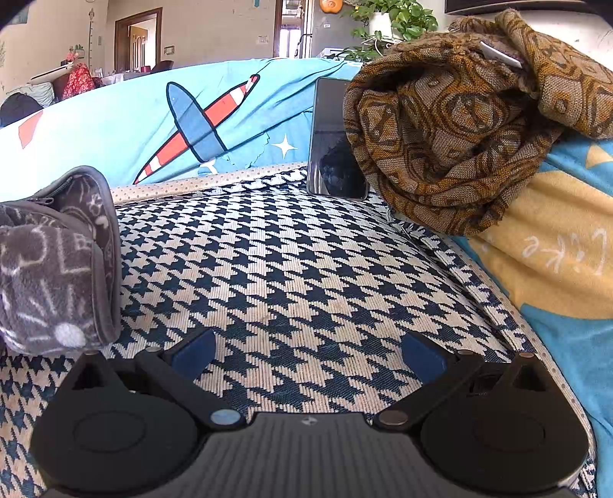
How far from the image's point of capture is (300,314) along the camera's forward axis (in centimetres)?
16.8

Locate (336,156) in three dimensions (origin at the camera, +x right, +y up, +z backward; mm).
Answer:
(34, 135, -335)

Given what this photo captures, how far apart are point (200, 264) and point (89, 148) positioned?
0.938 ft

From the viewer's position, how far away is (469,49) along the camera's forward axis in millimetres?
103

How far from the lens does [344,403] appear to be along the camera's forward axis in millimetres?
122

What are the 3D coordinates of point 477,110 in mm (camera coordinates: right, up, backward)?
(93, 85, -119)

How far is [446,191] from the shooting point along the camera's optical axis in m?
0.158

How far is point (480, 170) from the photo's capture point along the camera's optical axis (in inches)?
5.57

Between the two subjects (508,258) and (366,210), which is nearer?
(508,258)

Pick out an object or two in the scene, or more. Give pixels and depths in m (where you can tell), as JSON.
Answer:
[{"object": "blue airplane-print bedding", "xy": [159, 125], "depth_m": 0.301}, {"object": "grey garment", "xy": [58, 261]}, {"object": "brown patterned cloth", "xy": [460, 125], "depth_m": 0.130}, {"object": "dark phone", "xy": [333, 141], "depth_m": 0.330}]

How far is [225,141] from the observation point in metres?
0.326

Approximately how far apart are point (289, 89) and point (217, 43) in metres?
4.067

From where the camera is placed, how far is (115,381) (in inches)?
2.39

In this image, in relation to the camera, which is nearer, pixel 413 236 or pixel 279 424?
pixel 279 424

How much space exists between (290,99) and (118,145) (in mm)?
238

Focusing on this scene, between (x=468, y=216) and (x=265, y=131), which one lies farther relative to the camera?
(x=265, y=131)

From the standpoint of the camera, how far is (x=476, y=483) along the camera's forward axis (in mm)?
32

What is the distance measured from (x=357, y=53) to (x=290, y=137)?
1202 mm
